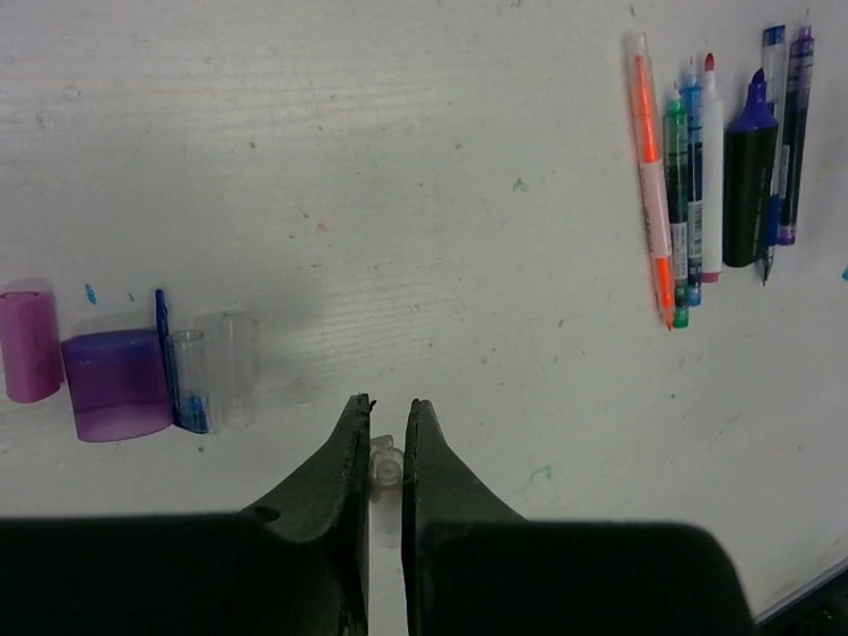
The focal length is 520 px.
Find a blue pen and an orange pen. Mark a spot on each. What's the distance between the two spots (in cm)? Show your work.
Blue pen: at (690, 92), depth ≈ 23.7 cm
Orange pen: at (643, 105), depth ≈ 22.6 cm
Difference across the image ≈ 2.9 cm
Depth difference = 23.7 - 22.6 = 1.1 cm
Total distance = sqrt(difference across the image^2 + depth difference^2) = sqrt(2.9^2 + 1.1^2) = 3.1 cm
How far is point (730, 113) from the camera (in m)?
0.259
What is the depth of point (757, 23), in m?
0.251
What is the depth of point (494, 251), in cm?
21.7
